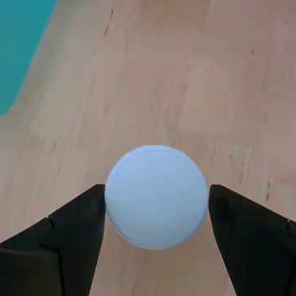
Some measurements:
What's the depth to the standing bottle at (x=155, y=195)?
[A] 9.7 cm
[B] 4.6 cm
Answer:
A
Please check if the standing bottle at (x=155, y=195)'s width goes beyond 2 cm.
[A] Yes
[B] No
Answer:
A
